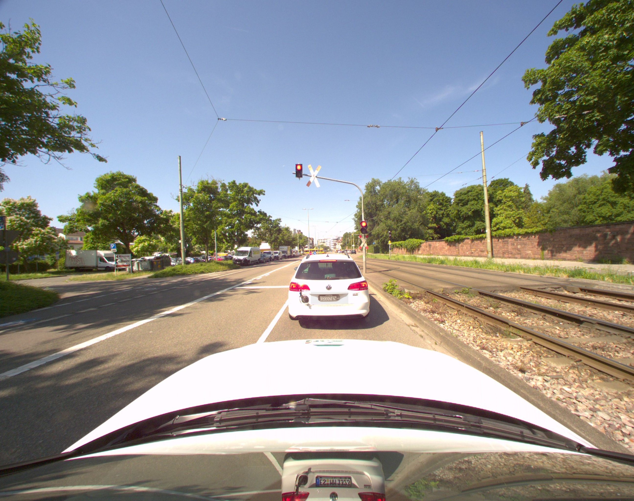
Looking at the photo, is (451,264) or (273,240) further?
(273,240)

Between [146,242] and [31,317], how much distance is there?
1985 inches

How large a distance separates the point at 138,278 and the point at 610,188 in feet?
99.4

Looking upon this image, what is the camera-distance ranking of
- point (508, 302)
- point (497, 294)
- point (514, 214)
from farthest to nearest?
point (514, 214) > point (497, 294) > point (508, 302)

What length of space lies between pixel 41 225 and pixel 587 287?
48.8 m

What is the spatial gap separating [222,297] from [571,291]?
11142 mm

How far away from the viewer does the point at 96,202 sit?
21.5m

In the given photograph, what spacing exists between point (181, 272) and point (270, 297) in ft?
52.4

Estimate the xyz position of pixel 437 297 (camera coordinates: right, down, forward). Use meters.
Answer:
(3.46, 1.44, 7.08)

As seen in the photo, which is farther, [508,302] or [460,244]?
[460,244]

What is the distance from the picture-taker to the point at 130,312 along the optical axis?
255 inches

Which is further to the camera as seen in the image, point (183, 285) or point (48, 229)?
point (48, 229)

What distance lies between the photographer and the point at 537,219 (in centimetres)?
6154

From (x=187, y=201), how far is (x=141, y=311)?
2070 cm

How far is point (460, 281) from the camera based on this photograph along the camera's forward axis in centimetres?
896

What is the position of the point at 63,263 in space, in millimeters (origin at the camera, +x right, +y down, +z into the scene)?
(-41604, 2250, 38272)

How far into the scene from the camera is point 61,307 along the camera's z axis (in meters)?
8.33

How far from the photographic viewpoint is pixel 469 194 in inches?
2991

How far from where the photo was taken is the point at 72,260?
34.1 m

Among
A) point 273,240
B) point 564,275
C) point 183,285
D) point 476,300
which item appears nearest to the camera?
point 476,300

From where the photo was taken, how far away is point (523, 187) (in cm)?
6630

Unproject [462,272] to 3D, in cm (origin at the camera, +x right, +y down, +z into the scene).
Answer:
(708, 118, 1192)

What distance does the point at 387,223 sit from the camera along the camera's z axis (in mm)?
50777
